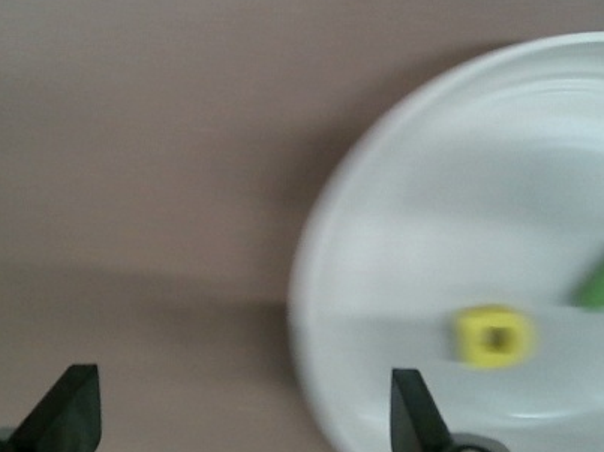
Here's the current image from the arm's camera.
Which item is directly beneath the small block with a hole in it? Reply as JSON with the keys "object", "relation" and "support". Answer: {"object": "small block with a hole", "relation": "on", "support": "plate"}
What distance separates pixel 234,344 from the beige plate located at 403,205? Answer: 9.3 centimetres
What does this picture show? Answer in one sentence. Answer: A blurry view past two dark gripper fingers shows a white plate on a brownish surface, holding a small yellow block with a hole and a green object partly cut off at the right edge.
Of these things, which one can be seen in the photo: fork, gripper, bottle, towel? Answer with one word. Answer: Gripper
